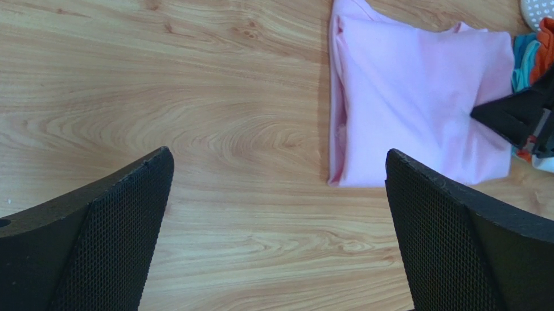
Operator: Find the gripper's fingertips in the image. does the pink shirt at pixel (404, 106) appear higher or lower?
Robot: higher
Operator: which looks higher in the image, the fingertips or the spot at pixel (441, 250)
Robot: the fingertips
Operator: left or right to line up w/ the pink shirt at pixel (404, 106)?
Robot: right
